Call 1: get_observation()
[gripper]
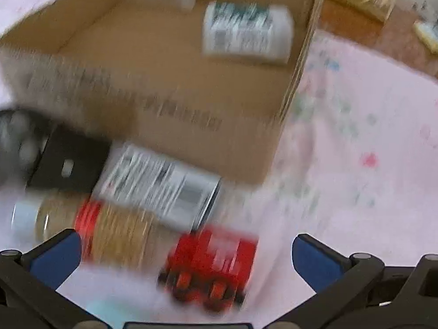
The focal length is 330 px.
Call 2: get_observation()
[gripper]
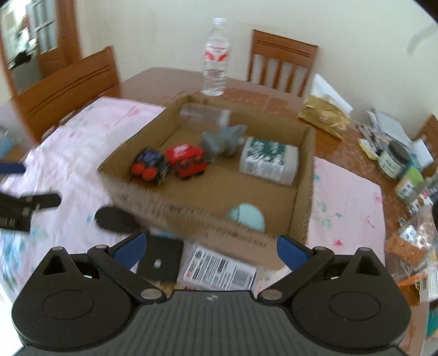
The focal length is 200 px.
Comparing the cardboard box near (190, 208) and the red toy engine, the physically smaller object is the red toy engine.
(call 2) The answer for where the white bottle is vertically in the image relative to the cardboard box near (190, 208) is up.
